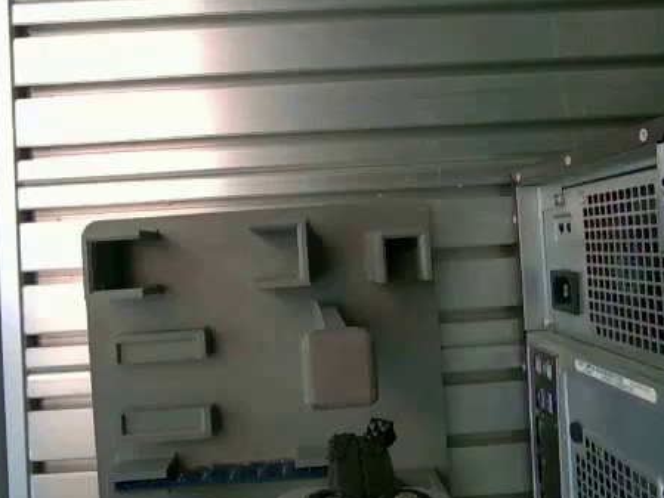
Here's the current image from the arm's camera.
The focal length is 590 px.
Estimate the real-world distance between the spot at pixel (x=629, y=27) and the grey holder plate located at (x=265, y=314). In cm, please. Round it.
about 30 cm
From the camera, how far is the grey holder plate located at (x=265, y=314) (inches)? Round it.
about 14 in
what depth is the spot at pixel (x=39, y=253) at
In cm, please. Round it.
about 37 cm
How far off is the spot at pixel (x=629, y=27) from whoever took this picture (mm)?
about 381 mm
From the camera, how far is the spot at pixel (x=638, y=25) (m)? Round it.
about 0.38 m
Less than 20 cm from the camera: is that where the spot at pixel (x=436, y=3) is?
nope
